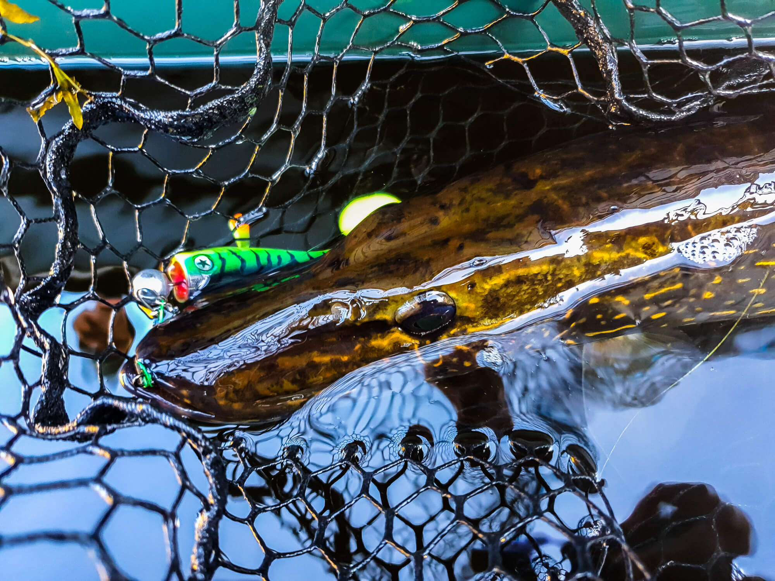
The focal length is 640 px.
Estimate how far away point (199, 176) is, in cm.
24.0
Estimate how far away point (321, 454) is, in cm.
20.8
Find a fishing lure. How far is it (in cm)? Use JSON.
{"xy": [234, 262], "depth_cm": 21.3}
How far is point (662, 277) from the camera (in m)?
0.21
